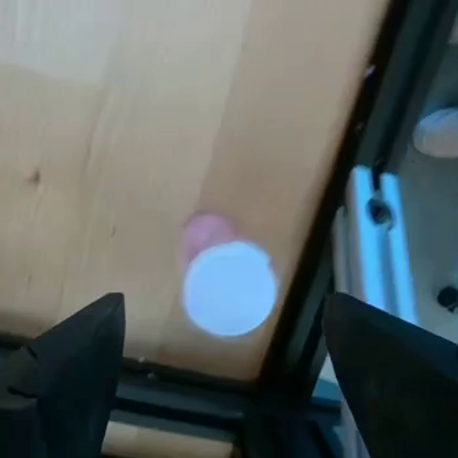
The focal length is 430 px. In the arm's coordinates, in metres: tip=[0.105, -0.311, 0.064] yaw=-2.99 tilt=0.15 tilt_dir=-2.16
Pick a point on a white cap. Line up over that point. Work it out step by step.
White cap: pixel (229, 276)
Spot straight below the gripper: (213, 296)
Gap right in the picture ≈ 0.004 m
Gap up in the picture ≈ 0.005 m
Picture right, in the arm's axes = (cos(yaw), sin(yaw)) = (cos(-2.99), sin(-2.99)) = (-0.989, -0.151)
Picture up, in the arm's axes = (-sin(yaw), cos(yaw)) = (0.151, -0.989)
Move = gap right * picture right + gap up * picture up = 0.004 * (-0.989, -0.151) + 0.005 * (0.151, -0.989) = (-0.003, -0.006) m
Goal = tip + move = (0.105, -0.311) + (-0.003, -0.006) = (0.102, -0.317) m
Distance to move = sqrt((-0.003)^2 + (-0.006)^2) = 0.007 m
Lined up before moving (within 0.02 m)? 0.007 < 0.02, so yes
